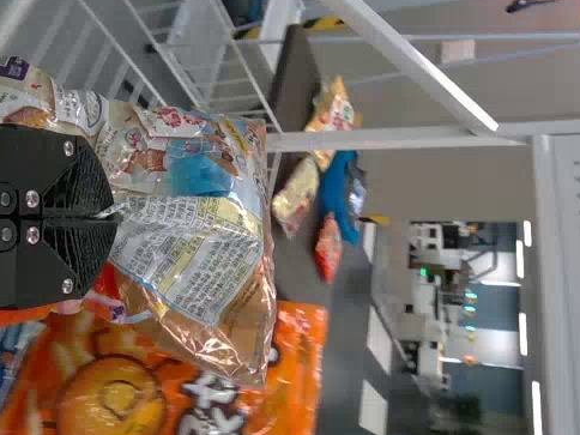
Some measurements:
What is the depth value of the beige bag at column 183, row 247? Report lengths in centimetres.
20.9 centimetres.
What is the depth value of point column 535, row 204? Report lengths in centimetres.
40.0 centimetres.
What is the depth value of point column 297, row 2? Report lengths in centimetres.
213.3 centimetres.
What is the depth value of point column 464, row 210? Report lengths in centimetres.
225.2 centimetres.
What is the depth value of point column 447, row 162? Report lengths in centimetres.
194.3 centimetres.
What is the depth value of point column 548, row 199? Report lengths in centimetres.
39.3 centimetres.
